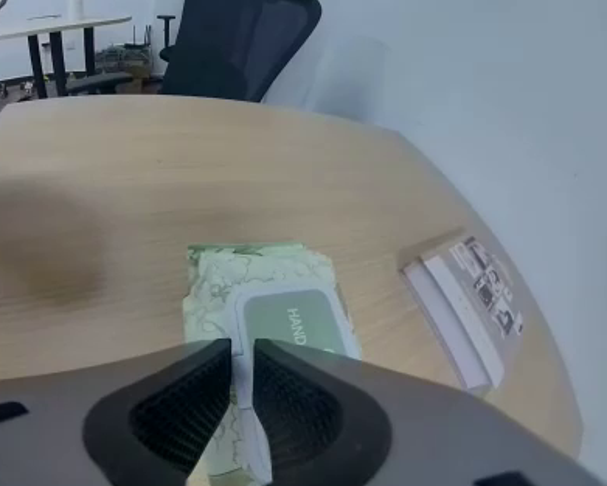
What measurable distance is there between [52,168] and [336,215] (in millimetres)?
351

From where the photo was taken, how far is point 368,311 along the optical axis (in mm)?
237

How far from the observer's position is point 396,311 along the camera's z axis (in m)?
0.254

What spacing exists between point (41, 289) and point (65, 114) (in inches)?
11.73

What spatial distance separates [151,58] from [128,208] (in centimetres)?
258.1

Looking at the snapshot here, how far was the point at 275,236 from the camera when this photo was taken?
0.240 meters

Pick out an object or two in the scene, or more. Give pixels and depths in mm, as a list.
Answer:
- rounded grey-green lid (295, 319): 121 mm
- wet wipes pack (269, 303): 121 mm

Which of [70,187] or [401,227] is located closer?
[70,187]

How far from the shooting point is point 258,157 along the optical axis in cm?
31.3

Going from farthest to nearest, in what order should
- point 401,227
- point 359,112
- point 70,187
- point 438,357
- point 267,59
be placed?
point 359,112 → point 267,59 → point 401,227 → point 438,357 → point 70,187

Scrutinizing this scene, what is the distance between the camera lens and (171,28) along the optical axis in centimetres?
138.7

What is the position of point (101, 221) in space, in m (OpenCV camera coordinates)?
(-0.179, -0.018, 0.159)

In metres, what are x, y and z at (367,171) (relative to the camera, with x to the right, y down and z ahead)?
(0.120, -0.129, 0.427)

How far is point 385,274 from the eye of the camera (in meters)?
0.280

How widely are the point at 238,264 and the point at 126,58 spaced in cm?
260.2

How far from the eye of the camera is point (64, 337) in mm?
101

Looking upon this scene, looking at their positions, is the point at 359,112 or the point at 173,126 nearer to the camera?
the point at 173,126

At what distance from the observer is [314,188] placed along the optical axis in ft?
1.053
